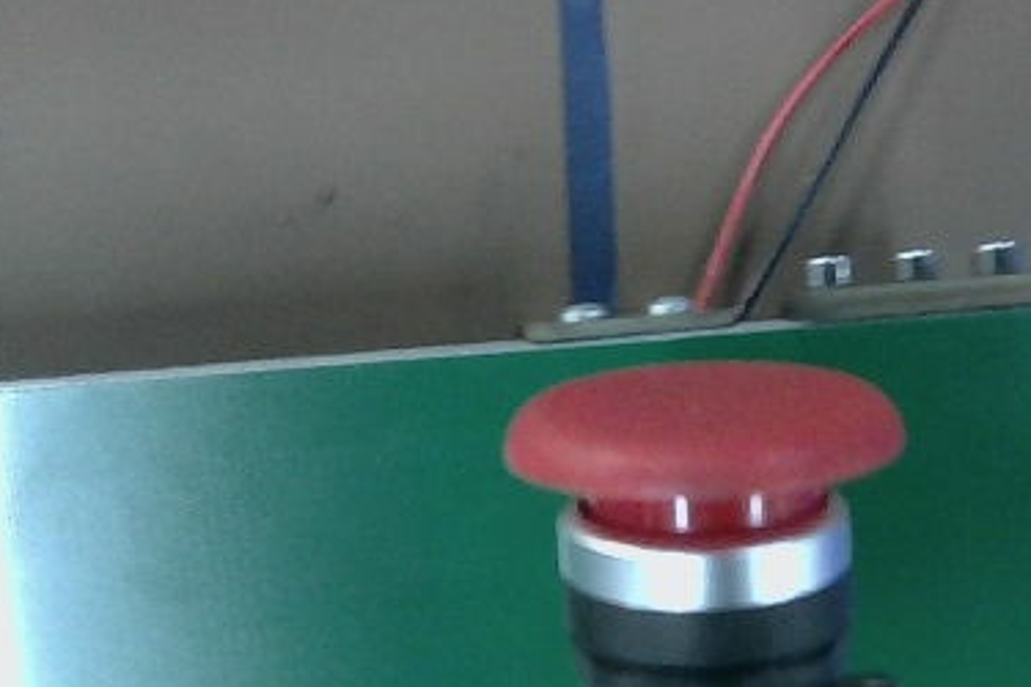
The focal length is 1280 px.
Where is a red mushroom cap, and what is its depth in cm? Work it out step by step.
Location: (702, 427)
Endpoints: (510, 431), (902, 449)
Size in the image = sqrt((902 - 510)^2 + (449 - 431)^2) = 392 px
Real size: about 4.3 cm
Depth = focal length * real size / size in the image = 1280 * 4.3 / 392 = 14.0 cm
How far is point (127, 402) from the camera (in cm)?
20.3
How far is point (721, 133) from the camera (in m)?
0.272
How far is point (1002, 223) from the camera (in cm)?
27.8
